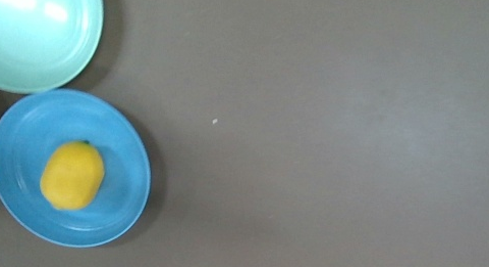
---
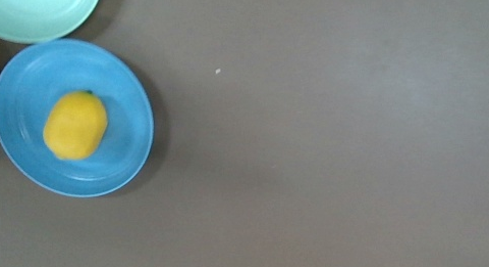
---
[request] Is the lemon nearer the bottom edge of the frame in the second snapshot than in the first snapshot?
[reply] no
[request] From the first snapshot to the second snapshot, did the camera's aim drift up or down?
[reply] down
